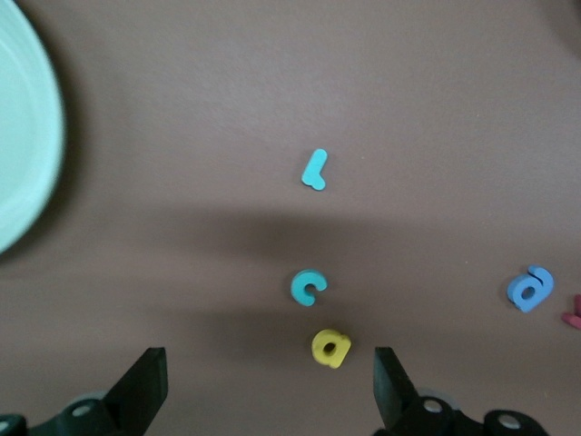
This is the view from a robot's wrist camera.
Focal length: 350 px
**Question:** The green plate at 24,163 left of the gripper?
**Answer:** Yes.

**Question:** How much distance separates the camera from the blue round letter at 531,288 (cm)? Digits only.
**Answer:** 26.2

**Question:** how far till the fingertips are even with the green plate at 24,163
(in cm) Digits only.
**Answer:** 6.4

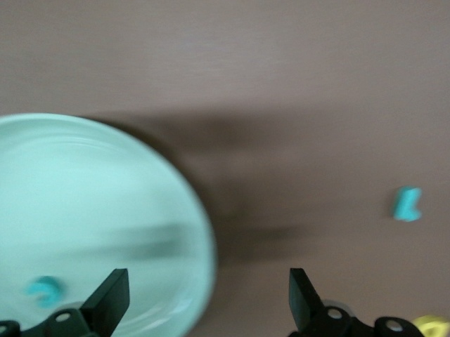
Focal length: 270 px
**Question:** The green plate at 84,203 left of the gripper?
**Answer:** Yes.

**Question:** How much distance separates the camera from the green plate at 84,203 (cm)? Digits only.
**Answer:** 19.0

